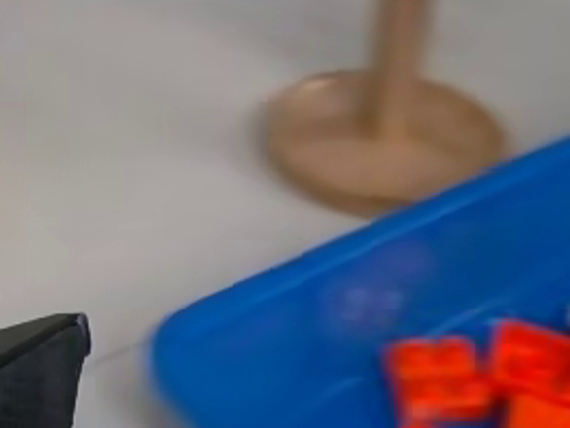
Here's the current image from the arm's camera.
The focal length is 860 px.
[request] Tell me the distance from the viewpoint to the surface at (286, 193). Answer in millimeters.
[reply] 405
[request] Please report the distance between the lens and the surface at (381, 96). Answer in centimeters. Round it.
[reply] 41
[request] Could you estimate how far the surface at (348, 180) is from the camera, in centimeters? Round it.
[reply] 40
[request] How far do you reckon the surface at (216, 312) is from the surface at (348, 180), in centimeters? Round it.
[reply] 18
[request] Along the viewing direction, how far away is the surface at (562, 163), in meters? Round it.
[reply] 0.32
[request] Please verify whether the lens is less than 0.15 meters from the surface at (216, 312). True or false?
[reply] false
